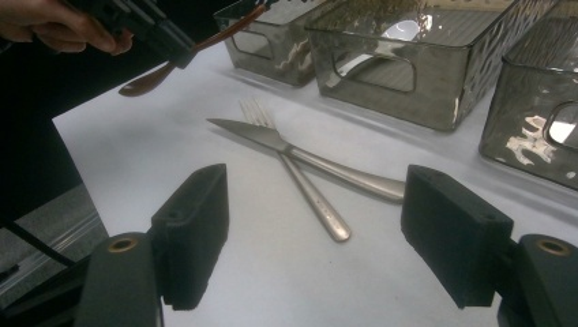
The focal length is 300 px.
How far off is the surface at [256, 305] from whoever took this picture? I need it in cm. 18
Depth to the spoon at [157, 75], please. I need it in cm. 31
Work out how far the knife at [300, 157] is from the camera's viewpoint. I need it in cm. 26
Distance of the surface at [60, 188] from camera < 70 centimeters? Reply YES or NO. NO
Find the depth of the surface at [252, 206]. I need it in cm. 24
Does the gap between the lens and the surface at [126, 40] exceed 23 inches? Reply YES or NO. NO
